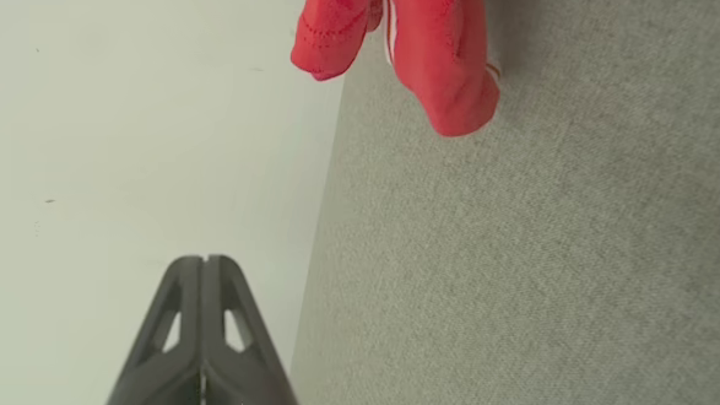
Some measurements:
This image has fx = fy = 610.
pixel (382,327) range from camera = 34.1 centimetres
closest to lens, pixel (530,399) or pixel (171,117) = pixel (530,399)
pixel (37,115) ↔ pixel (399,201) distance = 38.3 centimetres
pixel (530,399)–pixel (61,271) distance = 54.0 centimetres
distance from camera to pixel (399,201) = 32.2 centimetres
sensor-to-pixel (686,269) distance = 16.3 centimetres
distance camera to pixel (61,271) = 60.5 centimetres
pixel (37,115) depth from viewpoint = 52.0 centimetres
